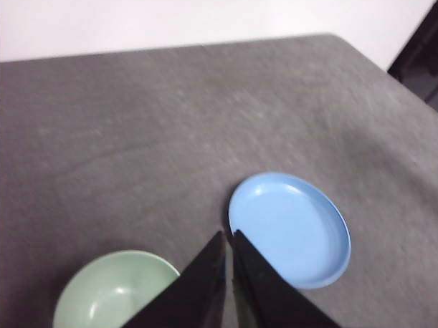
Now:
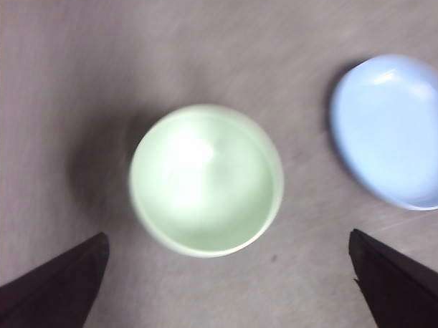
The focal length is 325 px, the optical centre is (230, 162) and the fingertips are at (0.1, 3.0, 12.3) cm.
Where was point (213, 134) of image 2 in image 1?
[128, 275]
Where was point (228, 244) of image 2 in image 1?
out of view
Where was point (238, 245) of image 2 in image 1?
out of view
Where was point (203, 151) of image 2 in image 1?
[121, 291]
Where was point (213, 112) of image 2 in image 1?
[125, 255]
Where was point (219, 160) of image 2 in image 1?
[137, 296]
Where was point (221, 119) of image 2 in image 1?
[133, 261]
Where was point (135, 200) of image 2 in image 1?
out of view
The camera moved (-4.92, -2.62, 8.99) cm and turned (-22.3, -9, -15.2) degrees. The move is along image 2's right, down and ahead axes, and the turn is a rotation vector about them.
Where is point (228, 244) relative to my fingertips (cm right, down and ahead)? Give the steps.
In image 1: out of view, so can't triangulate
Depth ≈ 29.2 cm
Right of the camera = (x - centre x) · depth / focal length = (228 - 230) · 29.2 / 325 = -0.2 cm
Down from the camera = (y - centre y) · depth / focal length = (244 - 162) · 29.2 / 325 = 7.4 cm
Offset = (right, down, depth) - fingertips = (-0.2, 7.4, 29.2) - (0.1, 3.0, 12.3) = (-0.3, 4.4, 16.9) cm
Would closing now pinch that exact spot? no
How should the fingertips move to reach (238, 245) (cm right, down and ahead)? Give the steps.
In image 1: out of view, so can't triangulate
Depth ≈ 28.9 cm
Right of the camera = (x - centre x) · depth / focal length = (238 - 230) · 28.9 / 325 = 0.7 cm
Down from the camera = (y - centre y) · depth / focal length = (245 - 162) · 28.9 / 325 = 7.4 cm
Offset = (right, down, depth) - fingertips = (0.7, 7.4, 28.9) - (0.1, 3.0, 12.3) = (0.6, 4.4, 16.6) cm
Would closing now pinch that exact spot? no
